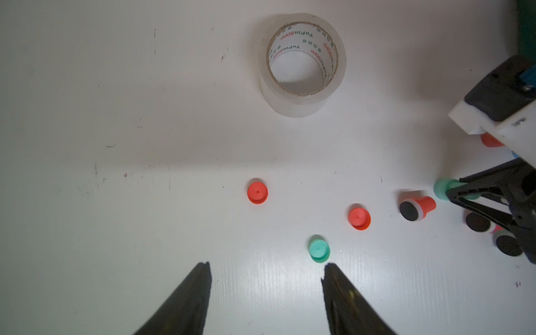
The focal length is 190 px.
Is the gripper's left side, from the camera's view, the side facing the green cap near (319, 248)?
No
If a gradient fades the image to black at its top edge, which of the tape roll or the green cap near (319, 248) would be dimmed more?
The tape roll
